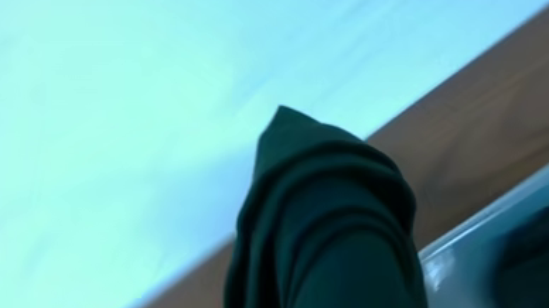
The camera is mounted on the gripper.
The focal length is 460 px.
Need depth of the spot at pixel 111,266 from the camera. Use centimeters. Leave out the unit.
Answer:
47.5
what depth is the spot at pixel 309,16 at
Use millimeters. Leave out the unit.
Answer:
399
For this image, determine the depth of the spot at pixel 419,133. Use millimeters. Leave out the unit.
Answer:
477
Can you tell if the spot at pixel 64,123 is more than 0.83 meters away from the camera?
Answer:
no
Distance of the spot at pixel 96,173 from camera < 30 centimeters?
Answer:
no
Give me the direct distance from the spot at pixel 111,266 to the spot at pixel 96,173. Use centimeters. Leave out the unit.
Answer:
11.7
